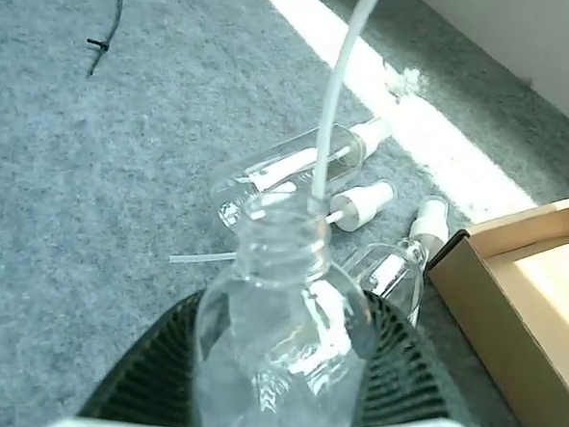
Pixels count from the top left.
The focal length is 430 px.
Of pixel x=105, y=189 and pixel x=354, y=144, nearest the camera position is pixel x=105, y=189.
The estimated depth of pixel x=28, y=338 from the camera is 18.1 centimetres.
Looking through the camera, pixel x=230, y=2 is about 39.4 centimetres away.
